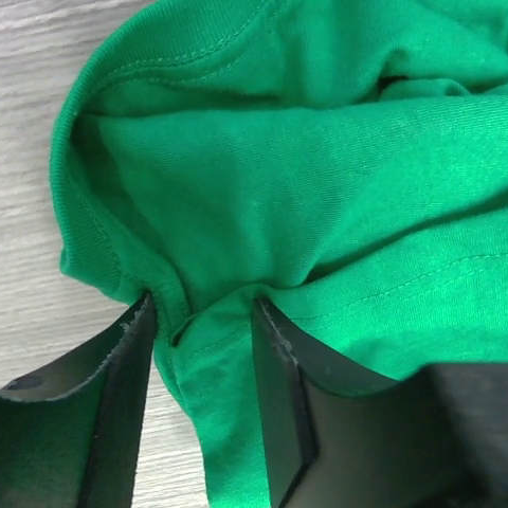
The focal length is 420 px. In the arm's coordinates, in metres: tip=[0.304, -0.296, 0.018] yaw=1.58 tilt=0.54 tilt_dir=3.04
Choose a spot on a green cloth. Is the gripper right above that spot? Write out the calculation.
Green cloth: pixel (339, 159)
Going straight down, the gripper lands at: (205, 307)
Error right in the picture ≈ 0.037 m
Error up in the picture ≈ 0.055 m
Picture right, in the arm's axes = (cos(yaw), sin(yaw)) = (cos(1.58), sin(1.58)) = (-0.009, 1.000)
Picture up, in the arm's axes = (-sin(yaw), cos(yaw)) = (-1.000, -0.009)
Move = error right · picture right + error up · picture up = 0.037 · (-0.009, 1.000) + 0.055 · (-1.000, -0.009) = (-0.055, 0.037) m
Goal = tip + move = (0.304, -0.296) + (-0.055, 0.037) = (0.249, -0.259) m
Distance to move = √((-0.055)² + 0.037²) = 0.066 m
Lined up (within 0.02 m)? 0.066 ≥ 0.02, so no
